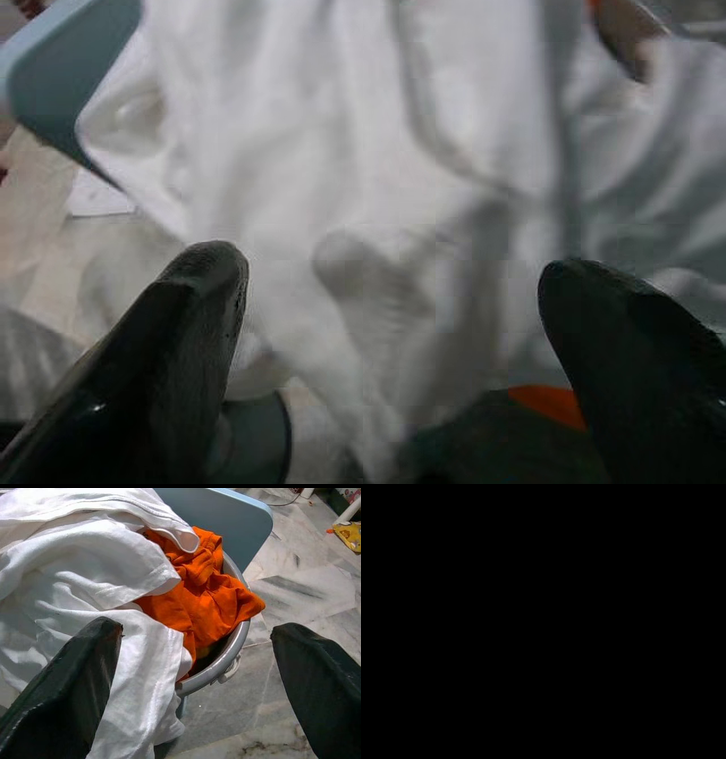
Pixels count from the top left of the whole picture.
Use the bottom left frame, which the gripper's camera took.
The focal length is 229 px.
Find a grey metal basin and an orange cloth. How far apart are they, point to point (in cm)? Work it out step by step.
Grey metal basin: pixel (225, 660), depth ≈ 27.6 cm
Orange cloth: pixel (205, 592), depth ≈ 33.8 cm
Offset across the image ≈ 9.2 cm
Depth offset = 33.8 - 27.6 = 6.2 cm
Distance = √(offset across the image² + depth offset²) = √(9.2² + 6.2²) = 11.1 cm
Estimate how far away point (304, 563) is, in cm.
125.7
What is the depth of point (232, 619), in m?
0.316
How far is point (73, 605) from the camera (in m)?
0.197
